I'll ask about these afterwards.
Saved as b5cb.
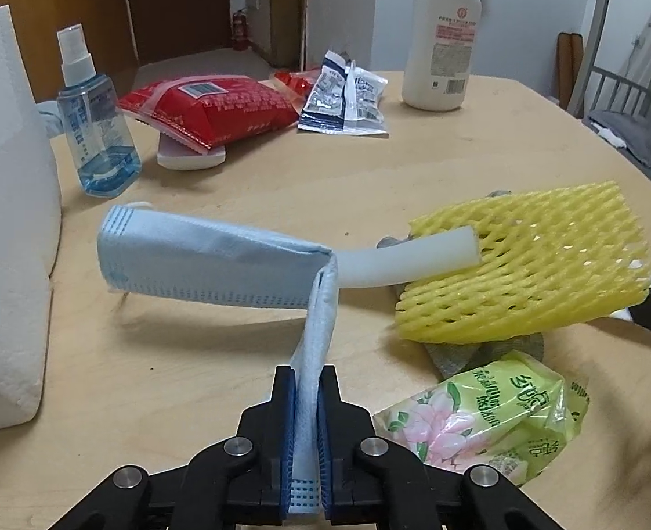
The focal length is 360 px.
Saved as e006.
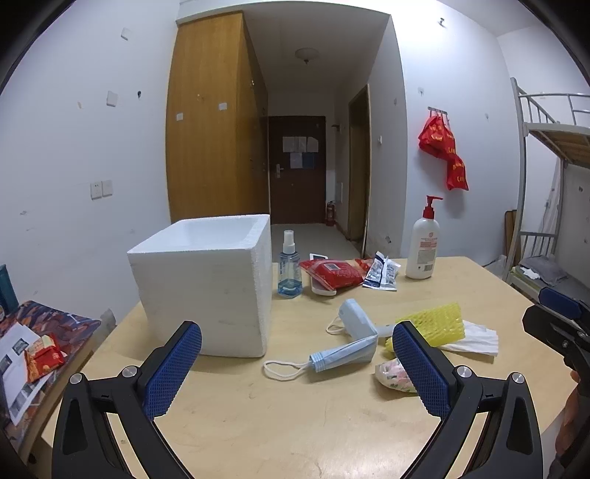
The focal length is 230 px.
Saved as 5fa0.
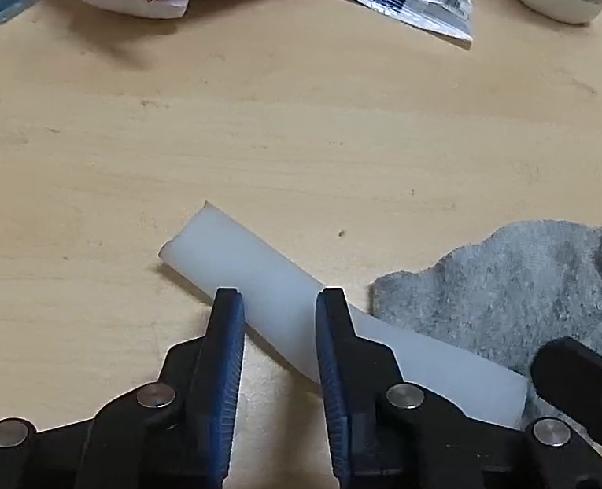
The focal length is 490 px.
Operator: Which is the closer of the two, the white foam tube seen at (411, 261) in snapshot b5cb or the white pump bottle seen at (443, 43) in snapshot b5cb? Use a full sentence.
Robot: The white foam tube seen at (411, 261) in snapshot b5cb and the white pump bottle seen at (443, 43) in snapshot b5cb differ in depth, and the closer of them is the white foam tube.
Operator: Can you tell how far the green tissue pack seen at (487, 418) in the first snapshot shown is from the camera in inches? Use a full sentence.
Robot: As far as I can tell, the green tissue pack seen at (487, 418) in the first snapshot shown is 4.3 inches from the camera.
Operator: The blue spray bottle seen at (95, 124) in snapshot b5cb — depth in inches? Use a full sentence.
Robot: Measured from the camera, the blue spray bottle seen at (95, 124) in snapshot b5cb is 7.5 inches away.
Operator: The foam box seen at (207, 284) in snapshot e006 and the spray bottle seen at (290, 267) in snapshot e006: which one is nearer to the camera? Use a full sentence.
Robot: Comparing how far the foam box seen at (207, 284) in snapshot e006 and the spray bottle seen at (290, 267) in snapshot e006 are from the camera, the nearer is the foam box.
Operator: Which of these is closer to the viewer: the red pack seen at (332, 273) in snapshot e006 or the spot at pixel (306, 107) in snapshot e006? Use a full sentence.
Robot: In the comparison between the red pack seen at (332, 273) in snapshot e006 and the spot at pixel (306, 107) in snapshot e006, the closer to the camera is the red pack seen at (332, 273) in snapshot e006.
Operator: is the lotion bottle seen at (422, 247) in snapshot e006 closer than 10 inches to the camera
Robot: no
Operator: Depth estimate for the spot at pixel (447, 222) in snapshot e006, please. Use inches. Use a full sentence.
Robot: The camera is separated from the spot at pixel (447, 222) in snapshot e006 by 63.2 inches.
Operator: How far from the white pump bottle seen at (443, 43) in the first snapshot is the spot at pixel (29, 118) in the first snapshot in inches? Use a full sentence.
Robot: Going straight from the spot at pixel (29, 118) in the first snapshot to the white pump bottle seen at (443, 43) in the first snapshot covers 13.4 inches.
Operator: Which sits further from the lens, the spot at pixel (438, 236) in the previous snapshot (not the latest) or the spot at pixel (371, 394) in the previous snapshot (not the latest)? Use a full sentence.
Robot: Checking the spot at pixel (371, 394) in the previous snapshot (not the latest) against the spot at pixel (438, 236) in the previous snapshot (not the latest), the farther from the camera turns out to be the spot at pixel (438, 236) in the previous snapshot (not the latest).
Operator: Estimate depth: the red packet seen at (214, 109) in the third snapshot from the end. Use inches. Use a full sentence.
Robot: Seen from the camera, the red packet seen at (214, 109) in the third snapshot from the end lies at a depth of 8.2 inches.
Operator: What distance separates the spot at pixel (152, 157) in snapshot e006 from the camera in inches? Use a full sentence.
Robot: The depth at the spot at pixel (152, 157) in snapshot e006 is 50.1 inches.
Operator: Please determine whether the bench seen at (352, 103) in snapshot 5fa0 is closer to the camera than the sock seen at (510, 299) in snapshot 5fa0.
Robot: no
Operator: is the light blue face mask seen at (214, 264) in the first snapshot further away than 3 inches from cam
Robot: yes
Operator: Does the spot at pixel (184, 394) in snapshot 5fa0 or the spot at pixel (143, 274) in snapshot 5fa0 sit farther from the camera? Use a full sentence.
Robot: When the spot at pixel (184, 394) in snapshot 5fa0 and the spot at pixel (143, 274) in snapshot 5fa0 are compared by camera distance, the farther is the spot at pixel (143, 274) in snapshot 5fa0.
